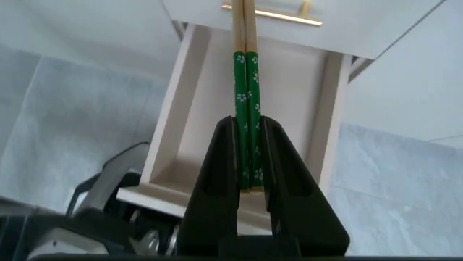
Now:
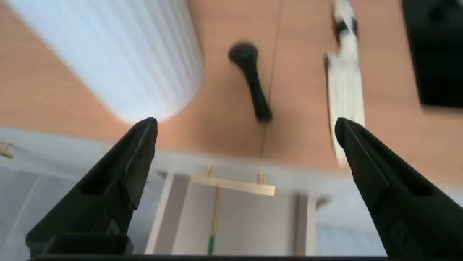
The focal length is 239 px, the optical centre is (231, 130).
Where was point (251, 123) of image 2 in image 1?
out of view
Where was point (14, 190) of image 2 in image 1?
[16, 72]
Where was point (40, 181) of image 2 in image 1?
[42, 68]
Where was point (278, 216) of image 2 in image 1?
[299, 90]
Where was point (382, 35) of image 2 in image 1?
out of view
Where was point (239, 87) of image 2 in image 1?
out of view
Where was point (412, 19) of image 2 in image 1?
out of view
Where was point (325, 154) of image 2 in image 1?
out of view
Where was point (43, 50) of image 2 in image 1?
out of view
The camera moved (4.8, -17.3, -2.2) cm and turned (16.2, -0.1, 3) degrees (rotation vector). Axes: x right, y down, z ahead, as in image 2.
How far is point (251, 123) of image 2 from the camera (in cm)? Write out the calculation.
Match in image 1: out of view, so can't triangulate
Depth: about 33.0 cm
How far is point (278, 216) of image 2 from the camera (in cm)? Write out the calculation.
Match in image 1: (299, 90)
Lens distortion: small
Corrected for the turn = (299, 90) rotated by (-16.2, 0.1, -3) degrees = (298, 155)
Shift in y = 155 - 216 = -61 px
Pixels from centre = 155 - 130 = 25 px
Depth = (focal length * move down - pixels from centre * move ahead) / shift = (239 * (-17.3) - 25 * (-2.2)) / (-61) = (-4134.7 - (-55)) / (-61) = -4079.7 / (-61) = 66.9 cm
